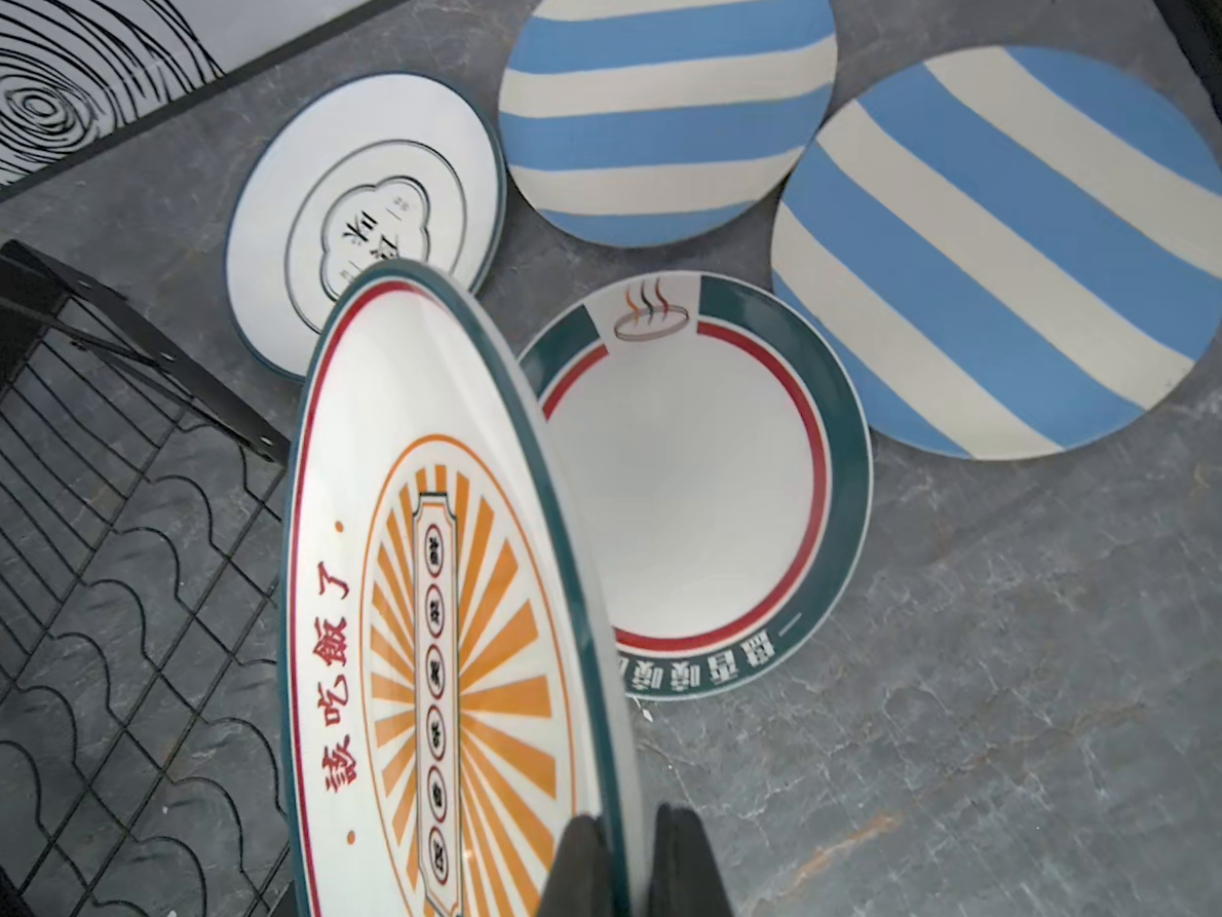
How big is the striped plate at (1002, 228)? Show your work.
Physical size ≈ 20.0 cm
Edge pixels: (892, 77), (1132, 419)
Size in pixels = √((1132 − 892)² + (419 − 77)²) = 418 px
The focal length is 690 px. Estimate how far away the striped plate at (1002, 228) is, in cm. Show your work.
Distance = focal length × physical size ÷ size in pixels = 690 × 20.0 ÷ 418 = 33.0 cm
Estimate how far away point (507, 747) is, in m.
0.154
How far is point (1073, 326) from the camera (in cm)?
32.2
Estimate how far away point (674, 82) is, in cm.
40.5
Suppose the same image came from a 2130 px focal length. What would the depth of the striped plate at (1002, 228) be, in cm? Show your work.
Distance = focal length × physical size ÷ size in pixels = 2130 × 20.0 ÷ 418 = 101.9 cm
